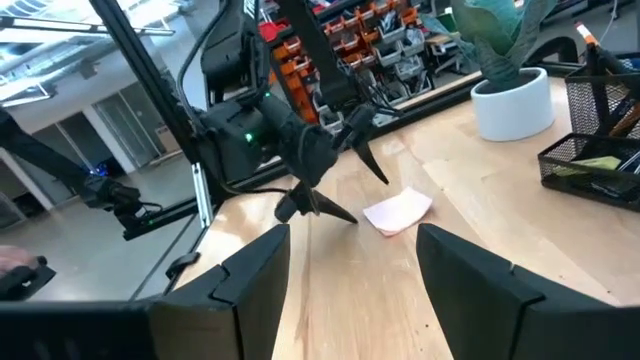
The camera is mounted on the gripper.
| estimated depth of the spot at (474, 139) (feet) | 1.7 |
| estimated depth of the spot at (377, 56) (feet) | 7.0 |
| estimated depth of the spot at (140, 16) (feet) | 14.9 |
| estimated depth of the spot at (600, 17) (feet) | 10.7 |
| estimated depth of the spot at (471, 172) (feet) | 1.4 |
